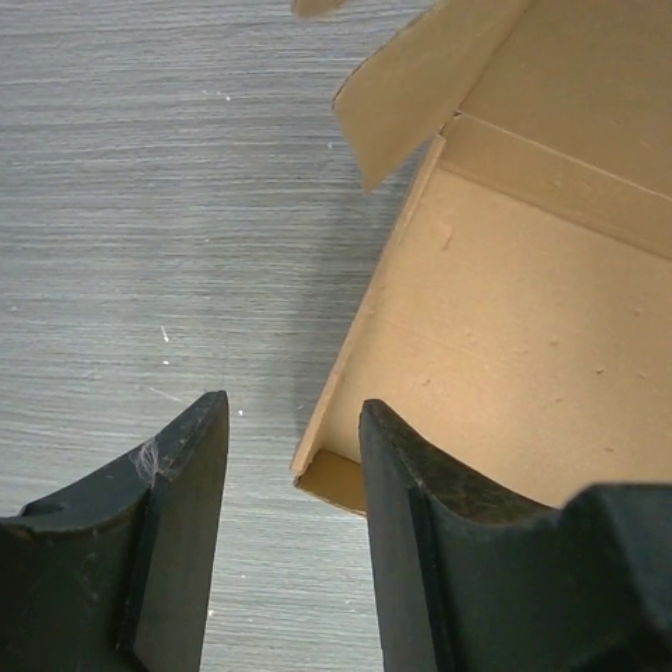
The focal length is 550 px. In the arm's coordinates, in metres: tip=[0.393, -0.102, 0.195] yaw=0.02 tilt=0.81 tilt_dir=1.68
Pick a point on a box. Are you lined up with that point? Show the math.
Box: pixel (549, 322)
Spot straight below the gripper: (321, 344)
Offset right in the picture ~ 0.130 m
Offset up in the picture ~ 0.014 m
Picture right, in the arm's axes = (cos(yaw), sin(yaw)) = (cos(0.02), sin(0.02)) = (1.000, 0.020)
Picture up, in the arm's axes = (-sin(yaw), cos(yaw)) = (-0.020, 1.000)
Move = offset right * picture right + offset up * picture up = 0.130 * (1.000, 0.020) + 0.014 * (-0.020, 1.000) = (0.130, 0.017) m
New position = tip + move = (0.393, -0.102) + (0.130, 0.017) = (0.523, -0.085) m
Distance to move = sqrt(0.130**2 + 0.017**2) = 0.131 m
Lined up (within 0.02 m)? 0.131 >= 0.02, so no
